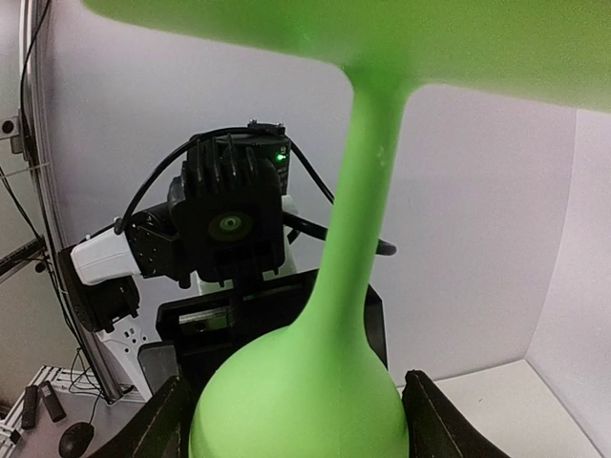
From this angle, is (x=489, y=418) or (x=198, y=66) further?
(x=489, y=418)

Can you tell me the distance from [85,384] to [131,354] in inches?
17.69

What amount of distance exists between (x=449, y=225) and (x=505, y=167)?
16.2 centimetres

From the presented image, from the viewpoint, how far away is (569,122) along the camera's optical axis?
1.648 feet

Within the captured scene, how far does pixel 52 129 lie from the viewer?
0.460 metres

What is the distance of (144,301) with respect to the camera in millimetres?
577

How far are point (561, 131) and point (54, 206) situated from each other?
3.314ft

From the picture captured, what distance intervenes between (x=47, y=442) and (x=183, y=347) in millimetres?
717

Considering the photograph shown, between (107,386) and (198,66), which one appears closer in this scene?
(198,66)

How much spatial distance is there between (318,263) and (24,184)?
66.4 cm

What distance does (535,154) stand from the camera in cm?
52.2

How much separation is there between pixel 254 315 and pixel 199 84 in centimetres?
43.0

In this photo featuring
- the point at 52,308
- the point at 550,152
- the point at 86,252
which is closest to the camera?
the point at 86,252

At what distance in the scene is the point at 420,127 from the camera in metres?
0.500

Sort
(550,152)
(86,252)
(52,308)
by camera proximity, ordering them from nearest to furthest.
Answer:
(86,252) → (550,152) → (52,308)

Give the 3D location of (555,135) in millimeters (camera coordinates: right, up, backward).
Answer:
(523, 193, -510)

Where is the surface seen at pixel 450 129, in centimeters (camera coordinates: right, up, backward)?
(25.8, 17.1, -50.2)

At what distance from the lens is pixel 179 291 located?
57.2 cm

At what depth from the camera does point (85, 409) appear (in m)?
0.580

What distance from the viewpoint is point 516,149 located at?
51.8cm

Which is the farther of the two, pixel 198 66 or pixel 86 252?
pixel 198 66

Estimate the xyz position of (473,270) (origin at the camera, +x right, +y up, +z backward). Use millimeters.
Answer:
(350, -82, -594)

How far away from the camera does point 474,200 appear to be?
547 millimetres
